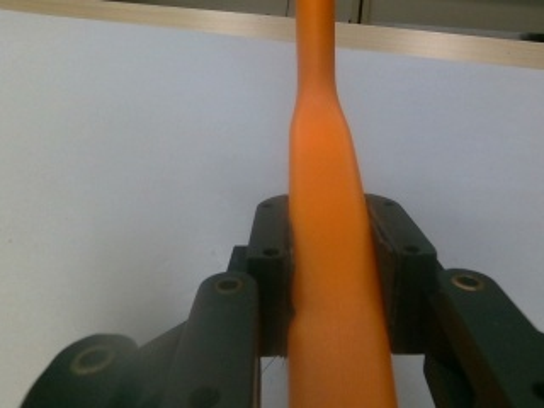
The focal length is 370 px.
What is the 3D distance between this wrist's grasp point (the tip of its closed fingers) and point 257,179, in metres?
0.113

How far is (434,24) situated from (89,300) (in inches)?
56.58

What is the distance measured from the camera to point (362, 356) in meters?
0.073

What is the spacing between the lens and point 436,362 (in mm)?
70

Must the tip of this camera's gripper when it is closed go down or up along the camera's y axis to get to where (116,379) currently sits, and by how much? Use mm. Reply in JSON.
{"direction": "down", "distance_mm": 17}

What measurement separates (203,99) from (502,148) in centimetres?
21.0

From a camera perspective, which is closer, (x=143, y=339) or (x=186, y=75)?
(x=143, y=339)

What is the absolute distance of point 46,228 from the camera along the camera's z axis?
8.10 inches

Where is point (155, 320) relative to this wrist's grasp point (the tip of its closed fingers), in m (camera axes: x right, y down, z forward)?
(-0.066, 0.043, 0.054)

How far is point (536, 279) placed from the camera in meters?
0.165

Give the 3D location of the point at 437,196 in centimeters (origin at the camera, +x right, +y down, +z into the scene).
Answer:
(9.3, -0.4, 20.2)

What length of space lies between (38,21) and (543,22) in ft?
4.530

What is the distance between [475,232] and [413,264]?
0.133 metres

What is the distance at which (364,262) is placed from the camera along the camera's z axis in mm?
87

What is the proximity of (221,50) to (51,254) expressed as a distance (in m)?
0.225

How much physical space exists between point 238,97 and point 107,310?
6.91 inches

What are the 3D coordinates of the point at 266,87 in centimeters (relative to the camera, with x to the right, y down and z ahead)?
(-0.4, -9.0, 28.7)

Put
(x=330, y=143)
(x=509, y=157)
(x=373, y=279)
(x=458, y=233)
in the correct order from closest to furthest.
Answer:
(x=373, y=279) < (x=330, y=143) < (x=458, y=233) < (x=509, y=157)

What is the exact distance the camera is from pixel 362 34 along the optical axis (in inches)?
15.04

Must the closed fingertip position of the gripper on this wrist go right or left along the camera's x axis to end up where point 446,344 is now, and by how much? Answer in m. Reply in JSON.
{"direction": "right", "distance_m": 0.017}

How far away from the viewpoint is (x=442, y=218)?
192 mm

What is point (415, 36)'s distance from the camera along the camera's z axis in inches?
14.70

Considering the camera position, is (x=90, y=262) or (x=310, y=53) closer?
(x=310, y=53)

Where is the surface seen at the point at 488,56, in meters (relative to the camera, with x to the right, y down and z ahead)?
(0.204, -0.139, 0.335)

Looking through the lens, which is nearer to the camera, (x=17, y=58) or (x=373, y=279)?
(x=373, y=279)

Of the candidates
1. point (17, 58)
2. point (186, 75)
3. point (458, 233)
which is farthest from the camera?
point (17, 58)

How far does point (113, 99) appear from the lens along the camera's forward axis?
28.8cm
